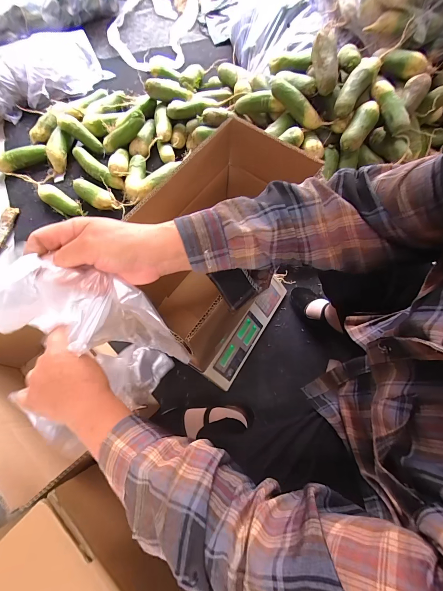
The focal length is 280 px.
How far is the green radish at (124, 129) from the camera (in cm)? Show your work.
Edge pixels: (142, 113), (104, 151)
Physical size ≈ 17.9 cm
Size in pixels = √((142 - 104)² + (151 - 113)²) = 54 px
Depth = focal length · physical size / size in pixels = 280 · 17.9 / 54 = 92.8 cm
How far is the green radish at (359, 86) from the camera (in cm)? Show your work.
Edge pixels: (376, 56), (335, 116)
Physical size ≈ 20.3 cm
Size in pixels = √((376 - 335)² + (116 - 56)²) = 73 px
Depth = focal length · physical size / size in pixels = 280 · 20.3 / 73 = 77.9 cm
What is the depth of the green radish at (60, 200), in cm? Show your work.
Edge pixels: (38, 185), (81, 215)
Physical size ≈ 17.3 cm
Size in pixels = √((81 - 38)² + (215 - 185)²) = 52 px
Depth = focal length · physical size / size in pixels = 280 · 17.3 / 52 = 93.2 cm
